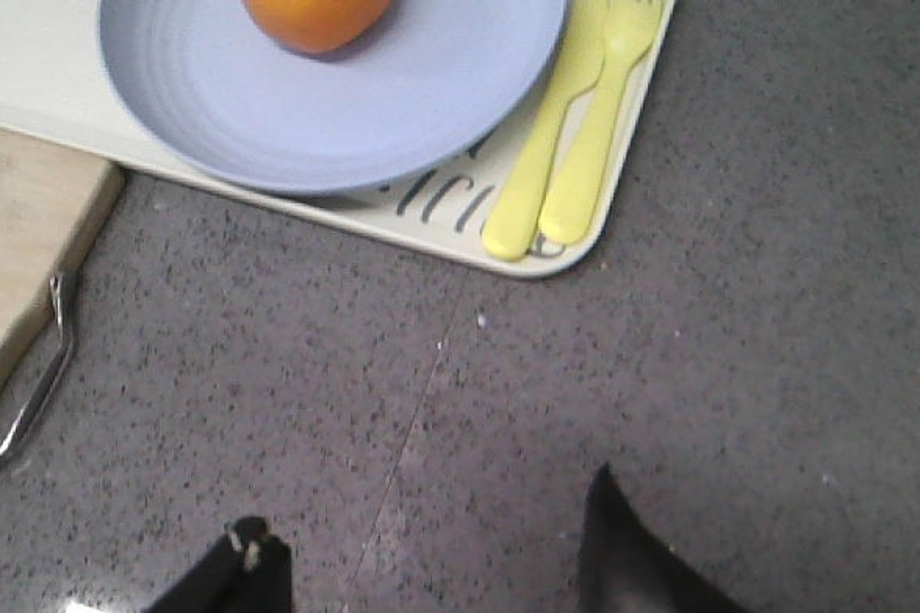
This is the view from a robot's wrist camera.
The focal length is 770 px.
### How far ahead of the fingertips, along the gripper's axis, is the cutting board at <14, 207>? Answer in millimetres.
260 millimetres

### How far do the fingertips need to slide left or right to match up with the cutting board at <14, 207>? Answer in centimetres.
left: 18.9 centimetres

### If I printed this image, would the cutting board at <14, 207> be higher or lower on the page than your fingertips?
higher

